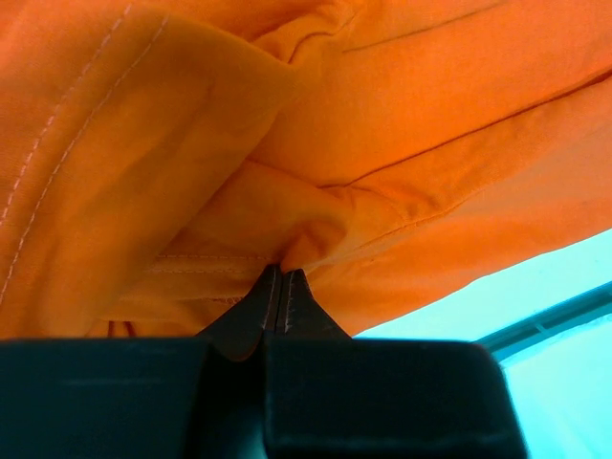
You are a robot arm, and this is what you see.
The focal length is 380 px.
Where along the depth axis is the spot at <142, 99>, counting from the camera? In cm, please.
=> Its depth is about 8.6 centimetres.
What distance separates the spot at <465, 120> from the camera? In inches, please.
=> Approximately 5.4 inches.
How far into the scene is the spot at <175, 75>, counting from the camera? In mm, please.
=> Close to 84 millimetres.
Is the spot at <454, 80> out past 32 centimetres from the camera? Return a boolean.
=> False
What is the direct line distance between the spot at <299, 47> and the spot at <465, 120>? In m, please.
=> About 0.073 metres.
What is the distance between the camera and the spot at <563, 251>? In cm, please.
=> The camera is 20.1 centimetres from the spot at <563, 251>.
